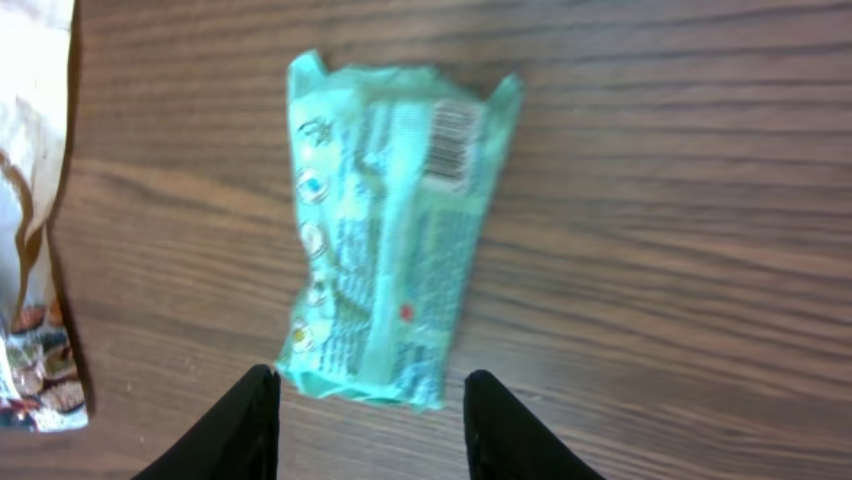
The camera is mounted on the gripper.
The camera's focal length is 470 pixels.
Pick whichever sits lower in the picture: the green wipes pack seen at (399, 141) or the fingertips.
The fingertips are lower in the picture.

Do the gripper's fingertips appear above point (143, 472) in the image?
Yes.

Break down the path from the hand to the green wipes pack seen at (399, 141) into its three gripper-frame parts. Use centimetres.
The fingertips need to go 0.4 cm to the right, 3.3 cm up and 7.3 cm forward.

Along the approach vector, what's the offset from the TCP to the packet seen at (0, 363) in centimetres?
9.5 cm more.

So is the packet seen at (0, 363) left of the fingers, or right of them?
Left for the packet seen at (0, 363).

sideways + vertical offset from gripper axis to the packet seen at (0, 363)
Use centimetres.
To center the packet seen at (0, 363) on the tool axis, the gripper moves 17.8 cm to the left and 7.8 cm down.

